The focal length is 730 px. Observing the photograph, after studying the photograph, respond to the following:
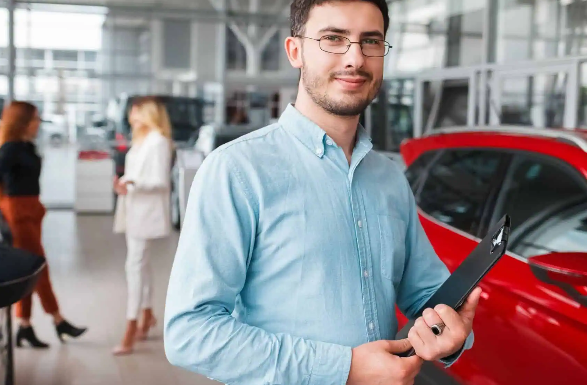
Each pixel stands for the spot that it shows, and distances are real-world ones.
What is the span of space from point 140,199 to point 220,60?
7.82m

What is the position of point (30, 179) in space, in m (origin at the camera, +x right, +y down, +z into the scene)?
(-1.74, -0.08, 4.79)

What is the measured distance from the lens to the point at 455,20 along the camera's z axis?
31.5 ft

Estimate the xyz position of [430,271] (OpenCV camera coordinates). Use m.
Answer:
(0.30, 0.17, 1.62)

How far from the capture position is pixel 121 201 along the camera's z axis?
196 inches

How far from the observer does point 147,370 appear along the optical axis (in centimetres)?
439

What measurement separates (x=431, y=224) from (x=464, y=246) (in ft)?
1.14

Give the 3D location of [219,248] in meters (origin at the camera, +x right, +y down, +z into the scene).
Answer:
(-0.13, 0.10, 1.30)

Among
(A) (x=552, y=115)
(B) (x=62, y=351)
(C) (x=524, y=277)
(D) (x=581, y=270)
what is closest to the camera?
(D) (x=581, y=270)

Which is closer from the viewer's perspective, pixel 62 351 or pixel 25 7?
pixel 62 351

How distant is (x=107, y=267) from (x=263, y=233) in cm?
630

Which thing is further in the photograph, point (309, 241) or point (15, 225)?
point (15, 225)

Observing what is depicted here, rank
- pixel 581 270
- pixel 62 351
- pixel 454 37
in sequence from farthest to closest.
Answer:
pixel 454 37, pixel 62 351, pixel 581 270

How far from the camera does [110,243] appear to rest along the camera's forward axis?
8712 millimetres

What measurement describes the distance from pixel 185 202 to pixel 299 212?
28.4ft

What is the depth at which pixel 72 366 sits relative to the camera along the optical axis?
14.5 feet

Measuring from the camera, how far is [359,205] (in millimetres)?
1437

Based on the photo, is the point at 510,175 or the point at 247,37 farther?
the point at 247,37

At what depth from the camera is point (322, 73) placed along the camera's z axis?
1387 millimetres

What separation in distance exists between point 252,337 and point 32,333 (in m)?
3.93

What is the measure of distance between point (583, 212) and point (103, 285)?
4.72m

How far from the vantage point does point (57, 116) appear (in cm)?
1174

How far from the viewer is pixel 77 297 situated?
20.0 feet
